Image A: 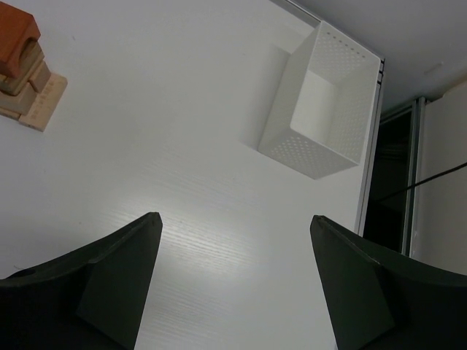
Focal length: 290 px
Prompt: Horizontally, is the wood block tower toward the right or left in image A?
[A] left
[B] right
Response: [A]

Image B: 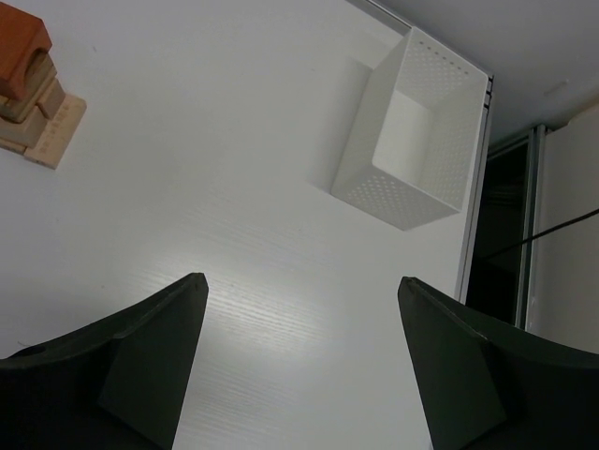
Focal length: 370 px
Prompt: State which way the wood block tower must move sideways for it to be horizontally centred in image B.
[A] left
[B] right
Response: [B]

